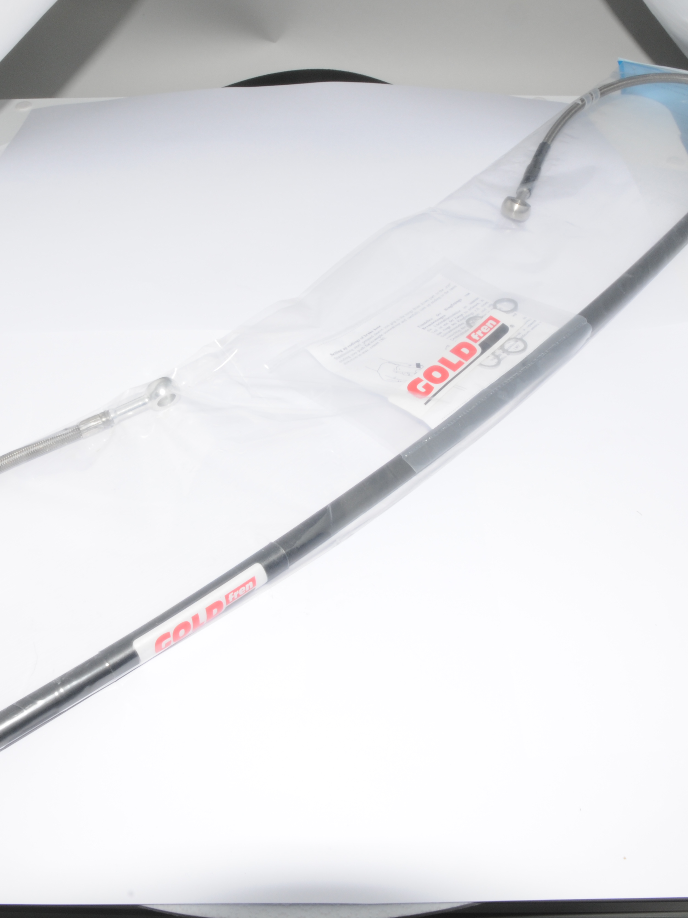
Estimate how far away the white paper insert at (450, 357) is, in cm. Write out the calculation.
Edges: (309, 350), (561, 318)
Physical span ≈ 13.5 cm
Span in the image = √((561 - 309)² + (350 - 318)²) = 254 px
Focal length ≈ 980 px
Depth = focal length · physical span / span in the image = 980 · 13.5 / 254 = 52.1 cm
